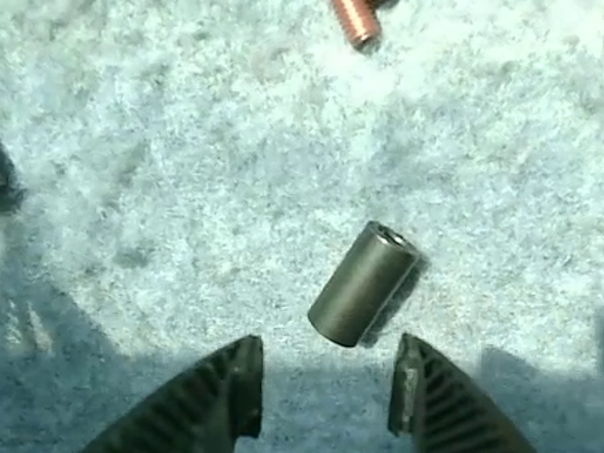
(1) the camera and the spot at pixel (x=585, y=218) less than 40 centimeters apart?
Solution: yes
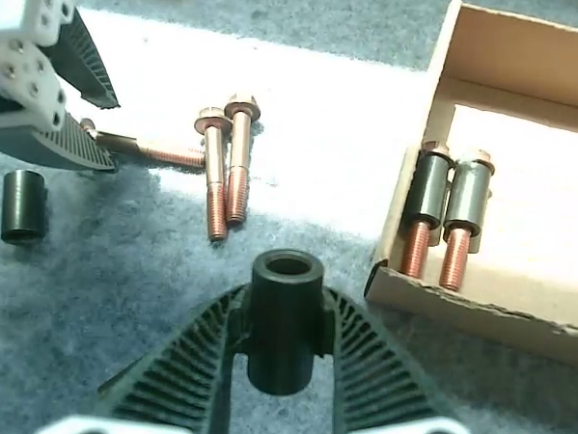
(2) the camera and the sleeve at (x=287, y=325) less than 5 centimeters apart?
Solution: no
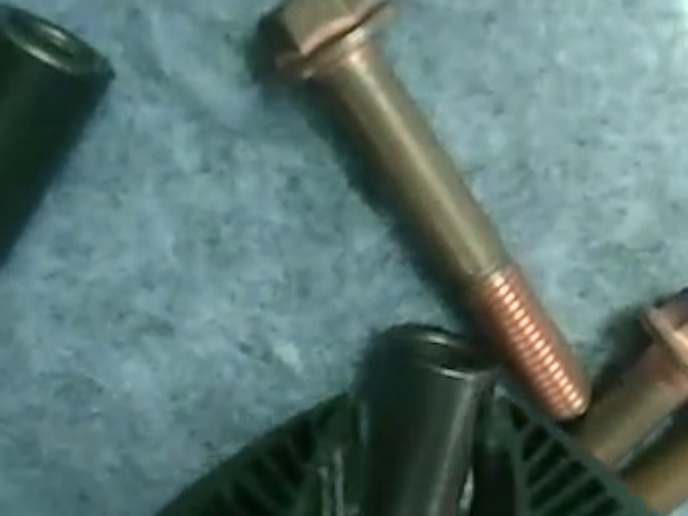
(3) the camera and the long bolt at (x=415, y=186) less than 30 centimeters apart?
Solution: yes
